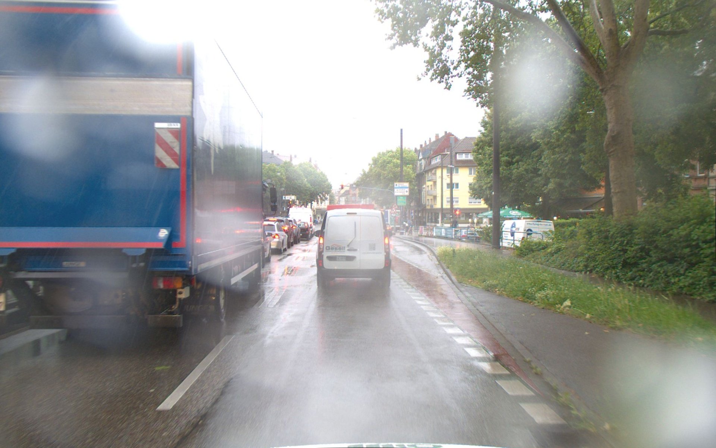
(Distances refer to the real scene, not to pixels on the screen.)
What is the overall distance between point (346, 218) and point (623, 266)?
685 cm

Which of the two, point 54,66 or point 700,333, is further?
point 700,333

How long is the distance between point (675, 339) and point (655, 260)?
6.48m

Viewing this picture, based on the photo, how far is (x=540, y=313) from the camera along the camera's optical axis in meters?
9.97

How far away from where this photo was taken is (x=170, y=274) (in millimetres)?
6507

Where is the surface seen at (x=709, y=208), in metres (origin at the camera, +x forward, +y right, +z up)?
(11.19, 6.43, 0.22)

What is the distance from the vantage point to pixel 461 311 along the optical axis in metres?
10.4

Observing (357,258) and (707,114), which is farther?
(707,114)

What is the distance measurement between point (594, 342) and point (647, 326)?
0.93m

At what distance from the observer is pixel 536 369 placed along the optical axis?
6.01 m

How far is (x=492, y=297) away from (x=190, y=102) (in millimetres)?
7656

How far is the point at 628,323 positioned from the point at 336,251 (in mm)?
6684

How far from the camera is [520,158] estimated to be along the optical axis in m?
47.3

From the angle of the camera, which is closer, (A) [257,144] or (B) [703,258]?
(A) [257,144]

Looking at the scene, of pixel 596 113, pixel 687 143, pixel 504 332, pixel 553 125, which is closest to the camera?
pixel 504 332

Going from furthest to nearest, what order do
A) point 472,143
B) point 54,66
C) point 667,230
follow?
1. point 472,143
2. point 667,230
3. point 54,66

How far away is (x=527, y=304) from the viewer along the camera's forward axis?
10.9 meters

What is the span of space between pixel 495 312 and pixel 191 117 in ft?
20.0

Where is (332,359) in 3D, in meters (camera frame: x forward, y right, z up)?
(13.14, -0.68, -2.89)

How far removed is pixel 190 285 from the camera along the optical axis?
6.59 metres

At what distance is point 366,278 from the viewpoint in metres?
13.5

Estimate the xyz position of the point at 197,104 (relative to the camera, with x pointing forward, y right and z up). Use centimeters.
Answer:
(653, -180, 119)

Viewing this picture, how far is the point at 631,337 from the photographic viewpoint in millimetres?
7690
